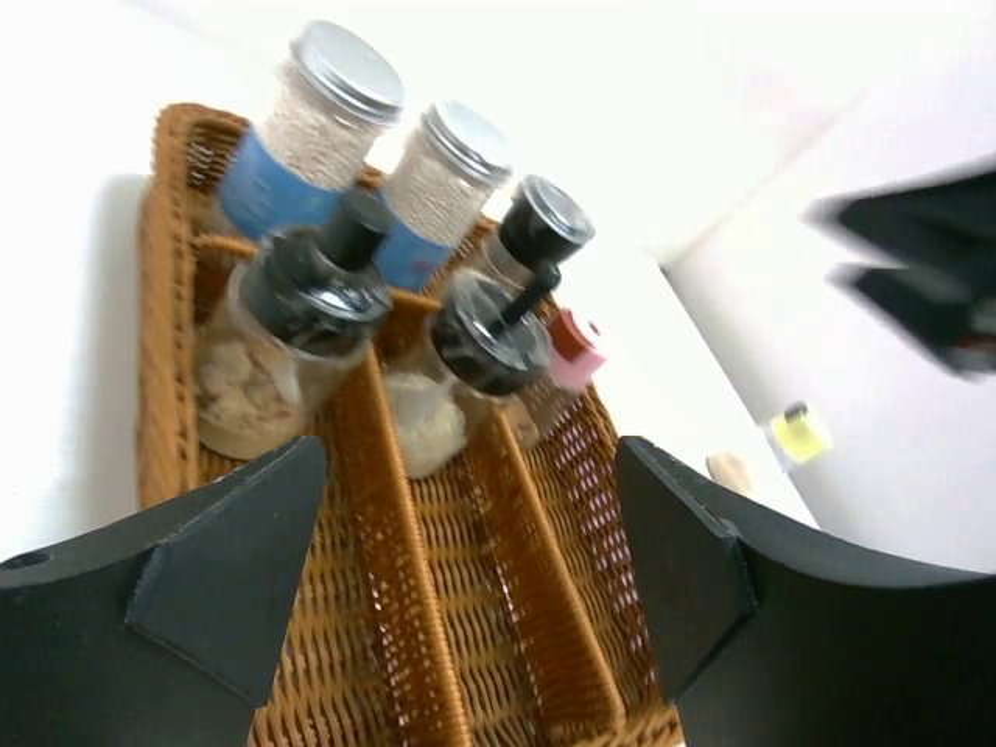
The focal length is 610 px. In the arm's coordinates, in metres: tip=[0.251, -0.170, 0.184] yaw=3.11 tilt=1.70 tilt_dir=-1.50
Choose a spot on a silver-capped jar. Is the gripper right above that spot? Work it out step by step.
Silver-capped jar: pixel (340, 94)
Going straight down, the gripper lands at: (224, 681)
Gap right in the image ≈ -0.068 m, after correcting for the viewing angle (in raw pixels, the point is right of the landing spot)
Gap up in the image ≈ 0.200 m
Image right, in the arm's axes = (cos(yaw), sin(yaw)) = (cos(3.11), sin(3.11)) = (-1.000, 0.032)
Image up, in the arm's axes = (-sin(yaw), cos(yaw)) = (-0.032, -1.000)
Move = gap right × image right + gap up × image up = -0.068 × (-1.000, 0.032) + 0.200 × (-0.032, -1.000) = (0.062, -0.202) m
Goal = tip + move = (0.251, -0.170) + (0.062, -0.202) = (0.313, -0.372) m
Length of the move = √(0.062² + (-0.202)²) = 0.211 m
Lined up (within 0.02 m)? 0.211 ≥ 0.02, so no
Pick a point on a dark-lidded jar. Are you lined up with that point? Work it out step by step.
Dark-lidded jar: pixel (299, 315)
Going straight down, the gripper lands at: (224, 681)
Gap right in the image ≈ -0.041 m, after correcting for the viewing angle (in raw pixels, the point is right of the landing spot)
Gap up in the image ≈ 0.093 m
Image right, in the arm's axes = (cos(yaw), sin(yaw)) = (cos(3.11), sin(3.11)) = (-1.000, 0.032)
Image up, in the arm's axes = (-sin(yaw), cos(yaw)) = (-0.032, -1.000)
Move = gap right × image right + gap up × image up = -0.041 × (-1.000, 0.032) + 0.093 × (-0.032, -1.000) = (0.038, -0.094) m
Goal = tip + move = (0.251, -0.170) + (0.038, -0.094) = (0.289, -0.264) m
Length of the move = √(0.038² + (-0.094)²) = 0.101 m
Lined up (within 0.02 m)? 0.101 ≥ 0.02, so no
